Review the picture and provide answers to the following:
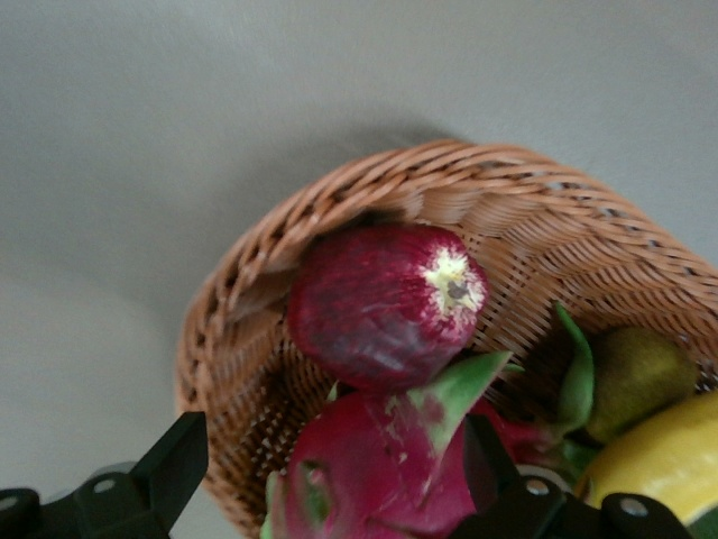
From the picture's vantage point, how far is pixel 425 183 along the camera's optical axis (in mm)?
168

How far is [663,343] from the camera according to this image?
0.720 feet

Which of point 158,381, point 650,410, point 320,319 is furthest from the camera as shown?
point 158,381

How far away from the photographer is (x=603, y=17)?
214 millimetres

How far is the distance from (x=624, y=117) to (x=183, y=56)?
228mm

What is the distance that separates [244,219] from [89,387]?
14.4 centimetres

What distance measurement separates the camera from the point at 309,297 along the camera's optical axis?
169 mm

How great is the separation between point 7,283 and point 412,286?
9.07 inches

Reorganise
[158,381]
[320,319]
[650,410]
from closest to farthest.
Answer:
[320,319]
[650,410]
[158,381]

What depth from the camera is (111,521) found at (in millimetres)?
88

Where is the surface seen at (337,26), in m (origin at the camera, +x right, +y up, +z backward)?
(-0.012, 0.120, -0.208)

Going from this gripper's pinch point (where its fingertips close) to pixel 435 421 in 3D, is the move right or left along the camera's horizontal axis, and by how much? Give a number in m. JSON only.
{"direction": "right", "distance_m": 0.040}

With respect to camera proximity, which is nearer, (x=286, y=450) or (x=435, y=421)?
(x=435, y=421)

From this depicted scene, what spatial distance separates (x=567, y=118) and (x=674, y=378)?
0.14 m

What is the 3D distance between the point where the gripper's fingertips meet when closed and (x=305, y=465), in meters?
0.03

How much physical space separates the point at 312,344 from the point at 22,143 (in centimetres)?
18.4

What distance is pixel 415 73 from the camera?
0.22 m

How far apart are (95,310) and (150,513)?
194 mm

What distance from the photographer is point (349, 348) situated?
0.16 metres

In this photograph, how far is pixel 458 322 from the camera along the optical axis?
6.11 inches

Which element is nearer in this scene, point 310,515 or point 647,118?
point 310,515

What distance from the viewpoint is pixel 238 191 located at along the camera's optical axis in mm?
230

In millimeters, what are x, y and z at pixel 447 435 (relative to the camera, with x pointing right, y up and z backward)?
(33, -63, -171)

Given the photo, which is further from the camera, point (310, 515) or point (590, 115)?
point (590, 115)

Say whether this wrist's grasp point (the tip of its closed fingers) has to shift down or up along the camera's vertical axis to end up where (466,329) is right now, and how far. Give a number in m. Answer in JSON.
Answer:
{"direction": "up", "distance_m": 0.042}

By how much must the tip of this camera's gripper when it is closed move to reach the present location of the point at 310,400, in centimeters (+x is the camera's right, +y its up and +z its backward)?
(-2.0, -1.0, -8.6)

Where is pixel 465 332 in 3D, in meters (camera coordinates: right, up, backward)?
(0.037, -0.021, -0.158)
